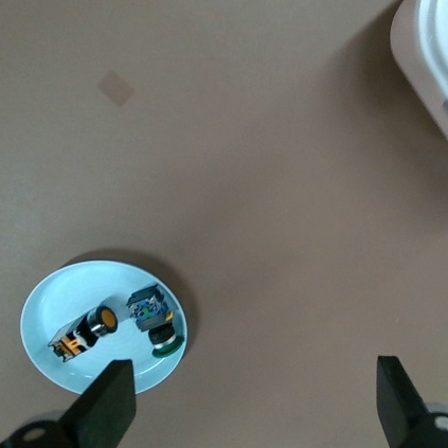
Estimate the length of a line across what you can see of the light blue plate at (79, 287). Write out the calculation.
True size ≈ 18.4 cm
Opposite edges: (21, 328), (185, 325)
Size in pixels = √((185 − 21)² + (328 − 325)²) = 164 px
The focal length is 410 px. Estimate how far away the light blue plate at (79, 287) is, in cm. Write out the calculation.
Depth = focal length × true size ÷ size in pixels = 410 × 18.4 ÷ 164 = 46.0 cm
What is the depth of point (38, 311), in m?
0.47
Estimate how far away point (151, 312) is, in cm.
46.3
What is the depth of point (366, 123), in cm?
45.2
